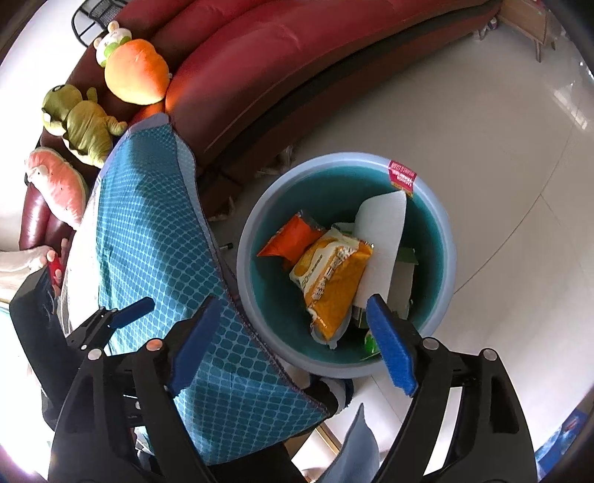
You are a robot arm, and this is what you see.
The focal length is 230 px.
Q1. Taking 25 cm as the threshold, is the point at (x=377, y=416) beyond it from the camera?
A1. Yes.

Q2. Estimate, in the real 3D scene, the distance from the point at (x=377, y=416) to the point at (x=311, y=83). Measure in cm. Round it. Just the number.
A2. 95

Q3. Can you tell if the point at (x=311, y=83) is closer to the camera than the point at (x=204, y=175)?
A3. Yes.

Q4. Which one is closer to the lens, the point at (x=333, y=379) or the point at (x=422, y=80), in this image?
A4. point at (x=333, y=379)

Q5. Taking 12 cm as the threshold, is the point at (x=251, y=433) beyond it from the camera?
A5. Yes.

